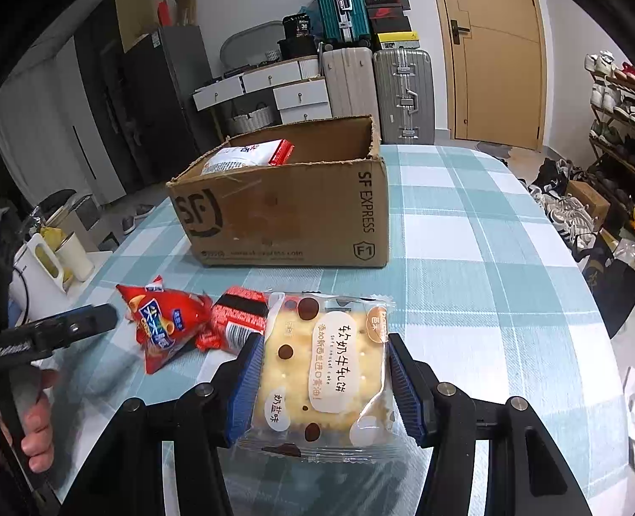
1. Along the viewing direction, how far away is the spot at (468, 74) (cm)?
Around 156.8 cm.
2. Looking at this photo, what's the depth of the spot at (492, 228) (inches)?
10.3 in, roughly.
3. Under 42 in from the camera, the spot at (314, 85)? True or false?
false
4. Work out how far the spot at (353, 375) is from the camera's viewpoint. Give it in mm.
Maybe 103 mm.
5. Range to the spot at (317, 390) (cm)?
The depth is 10.0 cm.
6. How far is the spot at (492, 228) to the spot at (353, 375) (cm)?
Looks like 26.9 cm.
